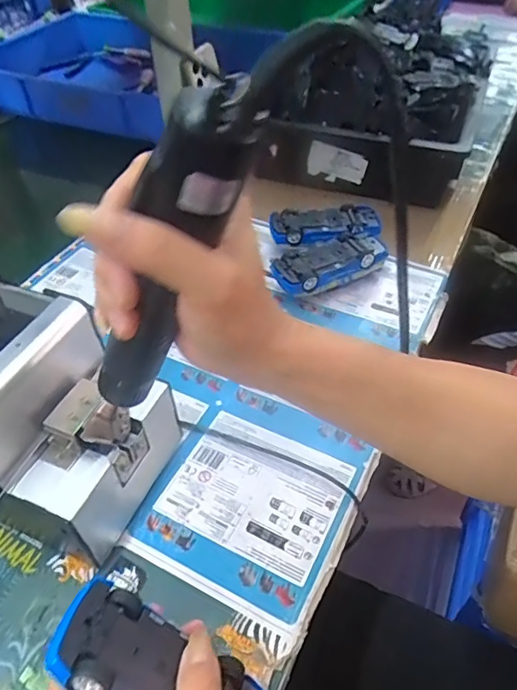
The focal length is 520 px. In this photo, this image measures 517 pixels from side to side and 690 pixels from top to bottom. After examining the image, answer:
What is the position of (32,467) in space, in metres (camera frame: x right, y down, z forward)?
(-0.155, 0.084, 0.354)

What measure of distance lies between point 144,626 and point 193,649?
0.099 ft

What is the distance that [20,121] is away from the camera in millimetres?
1011

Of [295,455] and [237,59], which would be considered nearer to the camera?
[295,455]

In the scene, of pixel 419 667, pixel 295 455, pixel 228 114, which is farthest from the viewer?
pixel 419 667

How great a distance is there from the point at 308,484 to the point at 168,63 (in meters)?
0.604

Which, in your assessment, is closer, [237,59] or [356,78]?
[356,78]

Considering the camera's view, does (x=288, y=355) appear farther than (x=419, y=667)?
No

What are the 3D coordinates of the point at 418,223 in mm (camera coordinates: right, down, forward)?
(216, -165, 700)

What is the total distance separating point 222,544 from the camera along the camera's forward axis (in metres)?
0.397

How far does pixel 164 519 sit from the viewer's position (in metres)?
0.411

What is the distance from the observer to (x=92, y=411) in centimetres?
36.1

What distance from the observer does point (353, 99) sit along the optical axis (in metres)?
0.720

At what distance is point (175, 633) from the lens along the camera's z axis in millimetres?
296

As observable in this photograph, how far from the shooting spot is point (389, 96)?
683 mm

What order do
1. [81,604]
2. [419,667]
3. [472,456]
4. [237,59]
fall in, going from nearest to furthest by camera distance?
[81,604] → [472,456] → [419,667] → [237,59]

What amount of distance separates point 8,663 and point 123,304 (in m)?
0.271

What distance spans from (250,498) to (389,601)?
24.4 centimetres

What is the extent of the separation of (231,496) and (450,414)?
19.9cm

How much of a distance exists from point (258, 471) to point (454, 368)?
188 mm

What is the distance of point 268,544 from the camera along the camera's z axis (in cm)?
39.4

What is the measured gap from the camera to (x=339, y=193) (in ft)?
2.484

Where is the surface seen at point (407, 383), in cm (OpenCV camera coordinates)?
(8.5, 2.2, 29.9)
